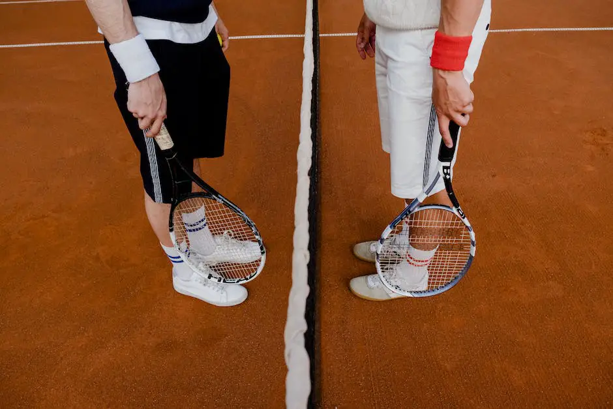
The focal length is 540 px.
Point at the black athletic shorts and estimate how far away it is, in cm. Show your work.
Pixel: (184, 107)
Edges: (160, 201), (213, 29)
Size in the image = sqrt((213 - 160)^2 + (201 - 29)^2) = 180 px
Real size ≈ 48.0 cm
Distance from the camera = focal length * real size / size in the image = 540 * 48.0 / 180 = 144.0 cm
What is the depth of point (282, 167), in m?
2.374
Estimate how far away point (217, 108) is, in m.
1.548
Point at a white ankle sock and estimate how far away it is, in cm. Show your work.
Pixel: (199, 232)
Edges: (192, 212), (207, 255)
Size in the image = sqrt((207 - 192)^2 + (255 - 212)^2) = 46 px
Real size ≈ 14.1 cm
Distance from the camera = focal length * real size / size in the image = 540 * 14.1 / 46 = 165.5 cm
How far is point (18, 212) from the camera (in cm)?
219.2
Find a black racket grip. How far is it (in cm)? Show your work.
Pixel: (449, 151)
Edges: (443, 161), (456, 123)
Size in the image = sqrt((456 - 443)^2 + (161 - 123)^2) = 40 px
Real size ≈ 9.9 cm
Distance from the camera = focal length * real size / size in the image = 540 * 9.9 / 40 = 133.7 cm
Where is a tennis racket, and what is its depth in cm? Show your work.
Pixel: (427, 240)
Edges: (409, 296), (458, 126)
Size in the image = sqrt((458 - 409)^2 + (296 - 126)^2) = 177 px
Real size ≈ 54.0 cm
Distance from the camera = focal length * real size / size in the image = 540 * 54.0 / 177 = 164.7 cm
